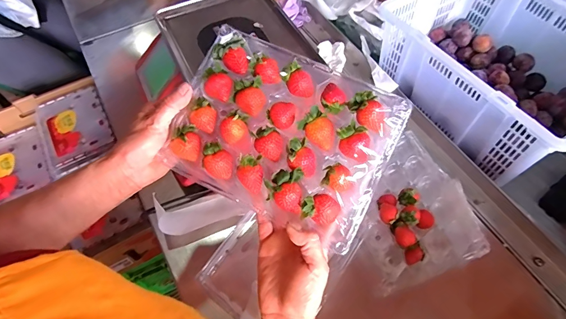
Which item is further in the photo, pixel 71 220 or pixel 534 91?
pixel 534 91

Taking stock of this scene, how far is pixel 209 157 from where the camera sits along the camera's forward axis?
0.37 m

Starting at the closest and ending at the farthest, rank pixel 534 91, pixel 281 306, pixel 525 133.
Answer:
pixel 281 306 → pixel 525 133 → pixel 534 91

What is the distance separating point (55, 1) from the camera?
1030 mm

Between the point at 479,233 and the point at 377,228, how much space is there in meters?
0.15

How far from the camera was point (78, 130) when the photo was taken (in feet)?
2.84

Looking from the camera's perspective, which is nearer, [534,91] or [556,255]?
[556,255]

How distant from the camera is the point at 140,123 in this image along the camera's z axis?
370mm

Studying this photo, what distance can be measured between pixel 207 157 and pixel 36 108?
765mm

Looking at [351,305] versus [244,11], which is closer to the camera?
[351,305]

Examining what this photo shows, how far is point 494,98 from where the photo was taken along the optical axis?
519 mm

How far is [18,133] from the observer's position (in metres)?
0.89

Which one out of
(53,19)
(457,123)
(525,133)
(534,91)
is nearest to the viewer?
(525,133)

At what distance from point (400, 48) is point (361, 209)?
1.395ft

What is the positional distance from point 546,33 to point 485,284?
47.9 centimetres

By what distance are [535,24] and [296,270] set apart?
0.67 m

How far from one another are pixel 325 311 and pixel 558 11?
0.66m

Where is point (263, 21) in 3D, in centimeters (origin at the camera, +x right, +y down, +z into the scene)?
(-3.9, -28.1, 70.3)

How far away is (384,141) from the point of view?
1.177 feet

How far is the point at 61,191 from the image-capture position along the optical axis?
1.147ft

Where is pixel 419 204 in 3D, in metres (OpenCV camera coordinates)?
(0.224, 0.074, 0.570)

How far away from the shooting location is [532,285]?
52.2 centimetres

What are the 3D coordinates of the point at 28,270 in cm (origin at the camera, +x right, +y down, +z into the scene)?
(-16.9, 7.4, 23.1)
